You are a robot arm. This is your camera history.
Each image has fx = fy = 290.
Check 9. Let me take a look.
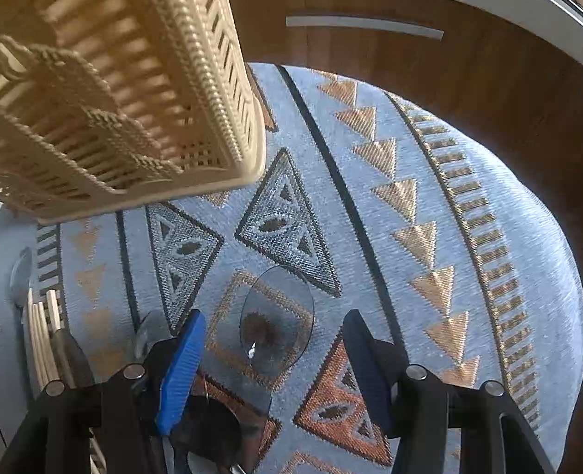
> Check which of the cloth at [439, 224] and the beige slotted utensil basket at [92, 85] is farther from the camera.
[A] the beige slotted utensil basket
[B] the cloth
B
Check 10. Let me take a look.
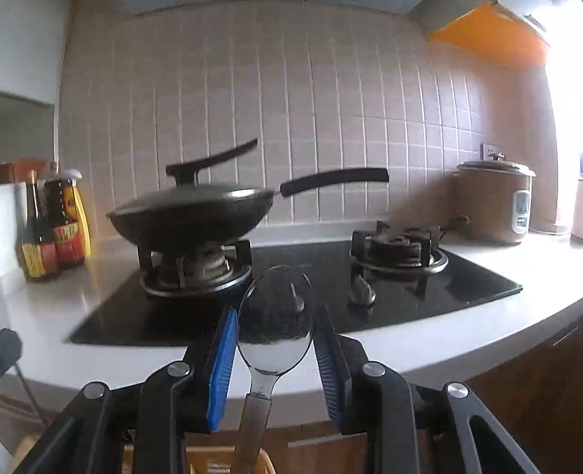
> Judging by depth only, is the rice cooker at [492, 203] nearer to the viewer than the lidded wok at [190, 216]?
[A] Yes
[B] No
B
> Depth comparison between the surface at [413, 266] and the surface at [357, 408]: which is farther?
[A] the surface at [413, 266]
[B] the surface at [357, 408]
A
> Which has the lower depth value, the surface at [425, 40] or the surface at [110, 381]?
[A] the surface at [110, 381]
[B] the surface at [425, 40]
A
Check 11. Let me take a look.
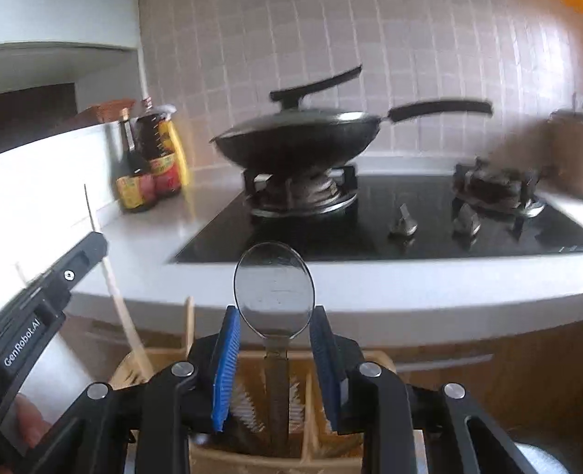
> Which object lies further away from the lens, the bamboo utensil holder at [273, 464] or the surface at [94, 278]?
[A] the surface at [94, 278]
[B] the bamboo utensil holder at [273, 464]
A
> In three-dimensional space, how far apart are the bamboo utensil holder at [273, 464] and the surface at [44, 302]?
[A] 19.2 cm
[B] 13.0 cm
B
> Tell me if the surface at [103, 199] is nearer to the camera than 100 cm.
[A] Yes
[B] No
A
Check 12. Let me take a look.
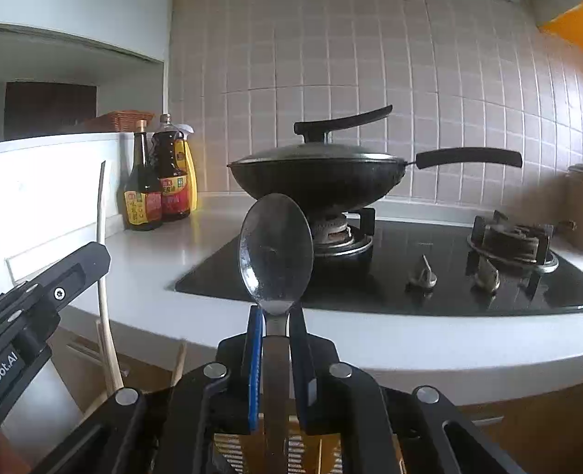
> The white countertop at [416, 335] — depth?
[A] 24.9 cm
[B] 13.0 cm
A
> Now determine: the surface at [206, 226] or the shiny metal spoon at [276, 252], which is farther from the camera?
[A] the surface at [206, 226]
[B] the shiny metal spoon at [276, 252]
A
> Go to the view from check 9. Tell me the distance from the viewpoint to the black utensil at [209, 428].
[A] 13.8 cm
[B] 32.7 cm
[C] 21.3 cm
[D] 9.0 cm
A
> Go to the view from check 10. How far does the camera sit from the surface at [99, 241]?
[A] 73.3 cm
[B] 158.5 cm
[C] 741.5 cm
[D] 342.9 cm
A
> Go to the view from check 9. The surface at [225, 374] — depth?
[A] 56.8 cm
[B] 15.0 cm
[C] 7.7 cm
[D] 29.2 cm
B
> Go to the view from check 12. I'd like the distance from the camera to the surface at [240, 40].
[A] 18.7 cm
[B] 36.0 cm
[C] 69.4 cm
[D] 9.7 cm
C
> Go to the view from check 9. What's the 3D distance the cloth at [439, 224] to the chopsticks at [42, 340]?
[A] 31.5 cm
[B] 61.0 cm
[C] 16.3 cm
A
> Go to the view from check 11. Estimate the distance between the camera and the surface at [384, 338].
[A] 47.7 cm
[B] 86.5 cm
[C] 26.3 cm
C
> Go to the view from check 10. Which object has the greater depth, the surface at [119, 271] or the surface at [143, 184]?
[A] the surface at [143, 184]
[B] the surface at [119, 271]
A
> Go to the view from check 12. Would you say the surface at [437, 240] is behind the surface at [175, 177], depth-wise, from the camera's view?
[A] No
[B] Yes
A
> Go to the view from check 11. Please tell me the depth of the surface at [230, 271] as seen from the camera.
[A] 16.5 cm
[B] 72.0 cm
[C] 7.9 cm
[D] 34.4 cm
D
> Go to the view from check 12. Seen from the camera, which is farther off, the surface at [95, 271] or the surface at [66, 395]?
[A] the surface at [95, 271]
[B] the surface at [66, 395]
B
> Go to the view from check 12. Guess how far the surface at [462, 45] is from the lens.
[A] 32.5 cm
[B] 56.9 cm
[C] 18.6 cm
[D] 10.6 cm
B
